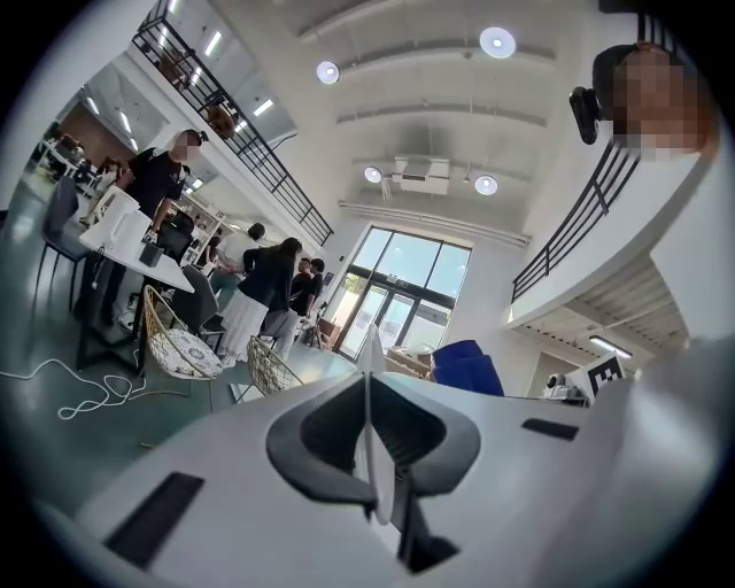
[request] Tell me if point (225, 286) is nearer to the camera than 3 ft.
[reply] No
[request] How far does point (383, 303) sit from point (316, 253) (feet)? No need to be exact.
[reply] It comes to 9 ft.
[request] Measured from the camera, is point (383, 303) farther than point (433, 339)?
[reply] Yes
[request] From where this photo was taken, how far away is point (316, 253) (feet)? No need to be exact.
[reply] That's 18 ft.
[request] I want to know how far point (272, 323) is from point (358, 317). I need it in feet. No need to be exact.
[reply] It comes to 11 ft.
